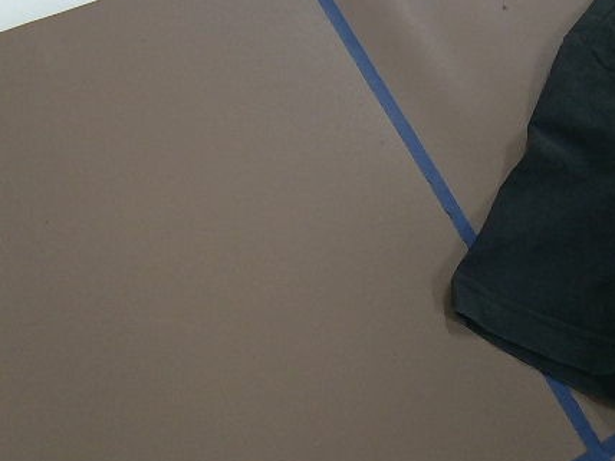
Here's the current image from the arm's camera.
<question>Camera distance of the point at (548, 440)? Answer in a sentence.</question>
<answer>The photo places the point at (548, 440) at a depth of 389 mm.</answer>
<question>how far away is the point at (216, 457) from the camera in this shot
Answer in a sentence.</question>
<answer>By my estimate, the point at (216, 457) is 367 mm from the camera.</answer>
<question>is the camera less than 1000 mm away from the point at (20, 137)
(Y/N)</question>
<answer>Y</answer>
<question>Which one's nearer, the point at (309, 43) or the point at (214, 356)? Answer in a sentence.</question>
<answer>From the camera's viewpoint, the closer of the point at (309, 43) and the point at (214, 356) is the point at (214, 356).</answer>
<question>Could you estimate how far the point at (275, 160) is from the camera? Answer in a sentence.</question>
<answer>The photo places the point at (275, 160) at a depth of 427 mm.</answer>
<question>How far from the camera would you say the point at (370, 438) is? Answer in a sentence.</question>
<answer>Measured from the camera, the point at (370, 438) is 379 mm away.</answer>
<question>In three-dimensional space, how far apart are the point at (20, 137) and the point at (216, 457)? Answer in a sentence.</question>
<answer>In the real scene, the point at (20, 137) and the point at (216, 457) are separated by 227 mm, point to point.</answer>
